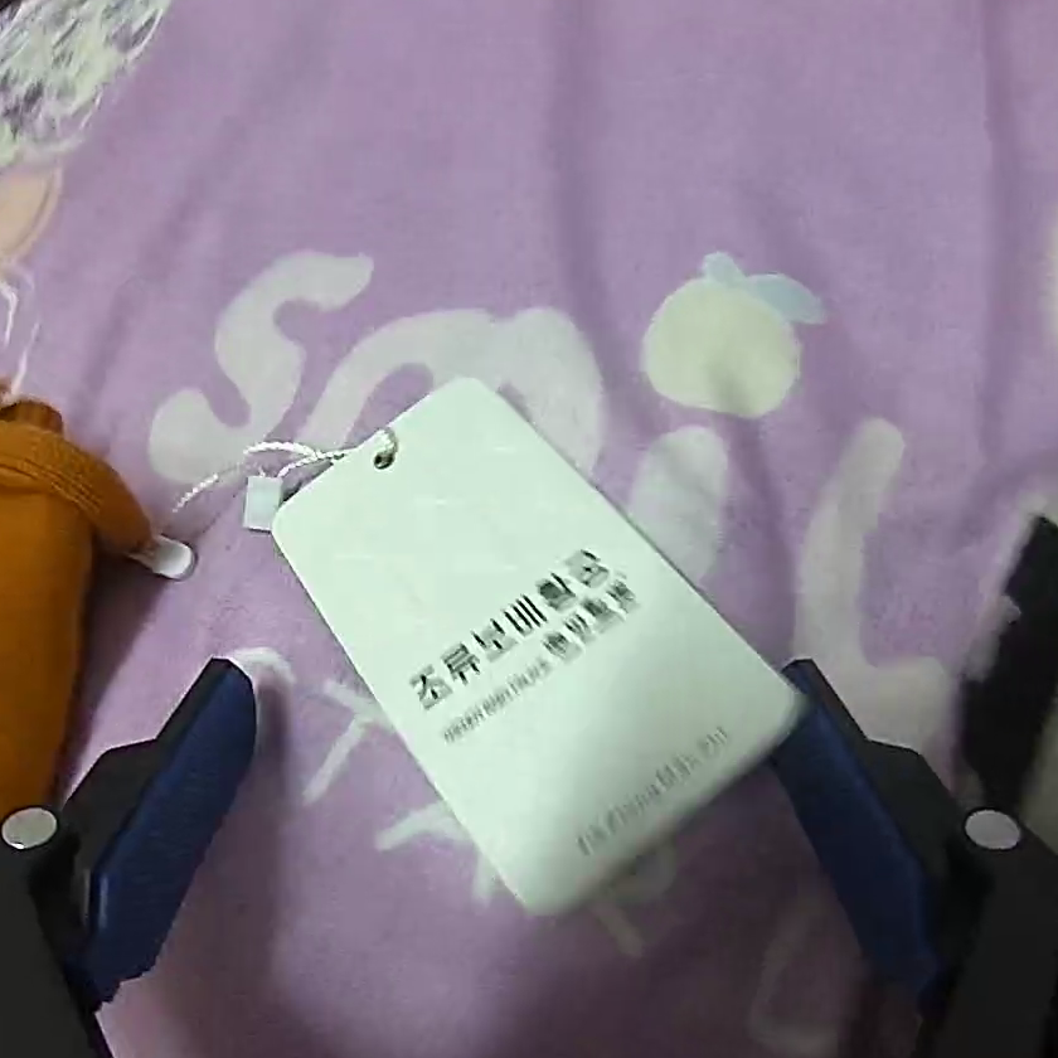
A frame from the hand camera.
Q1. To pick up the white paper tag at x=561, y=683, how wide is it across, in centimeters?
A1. I'd put it at 4.8 cm.

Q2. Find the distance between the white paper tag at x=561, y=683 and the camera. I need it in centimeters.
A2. Looks like 10.9 cm.

